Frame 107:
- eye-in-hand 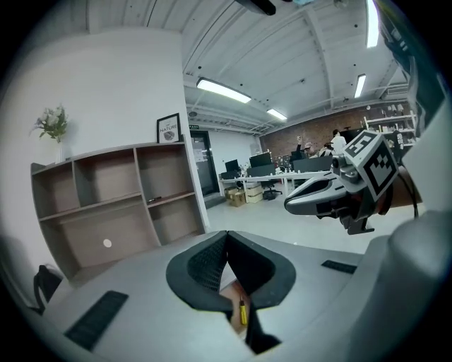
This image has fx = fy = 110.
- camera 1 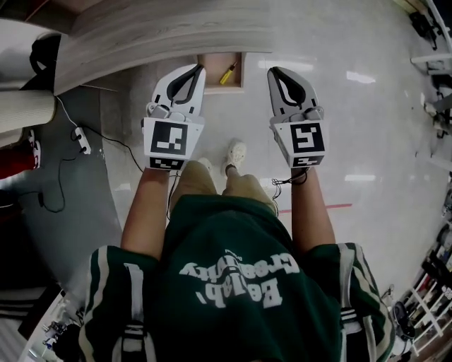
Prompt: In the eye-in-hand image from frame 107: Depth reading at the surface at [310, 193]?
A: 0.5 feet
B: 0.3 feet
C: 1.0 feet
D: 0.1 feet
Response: A

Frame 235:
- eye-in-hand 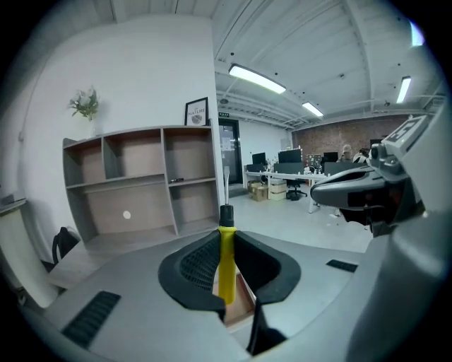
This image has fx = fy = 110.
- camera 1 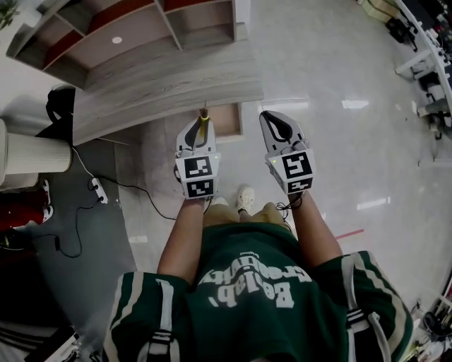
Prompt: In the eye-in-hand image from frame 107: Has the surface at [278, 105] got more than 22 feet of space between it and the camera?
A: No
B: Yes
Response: A

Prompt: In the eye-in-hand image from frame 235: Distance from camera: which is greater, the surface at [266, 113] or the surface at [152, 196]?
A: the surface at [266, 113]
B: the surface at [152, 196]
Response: A

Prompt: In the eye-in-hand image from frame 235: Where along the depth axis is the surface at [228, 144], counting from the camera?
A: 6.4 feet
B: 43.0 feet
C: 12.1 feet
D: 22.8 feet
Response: C

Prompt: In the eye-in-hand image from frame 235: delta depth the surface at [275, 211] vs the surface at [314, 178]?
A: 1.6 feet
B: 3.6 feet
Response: A

